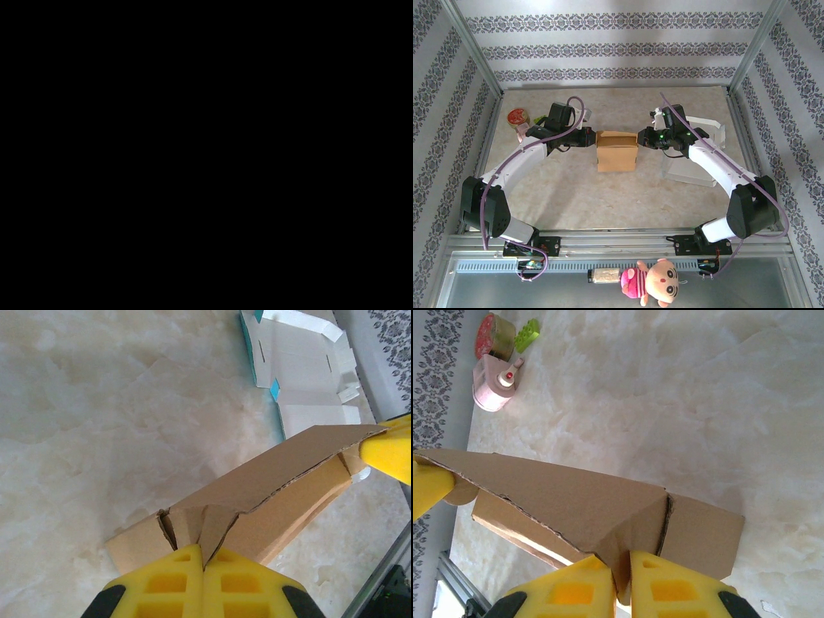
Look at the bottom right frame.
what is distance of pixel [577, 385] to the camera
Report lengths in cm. 39 cm
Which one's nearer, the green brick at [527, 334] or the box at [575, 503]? the box
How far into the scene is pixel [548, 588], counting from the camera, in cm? 7 cm
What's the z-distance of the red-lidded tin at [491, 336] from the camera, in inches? 20 in
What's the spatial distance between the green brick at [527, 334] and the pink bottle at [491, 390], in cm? 12 cm
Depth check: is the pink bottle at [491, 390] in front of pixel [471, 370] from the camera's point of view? yep
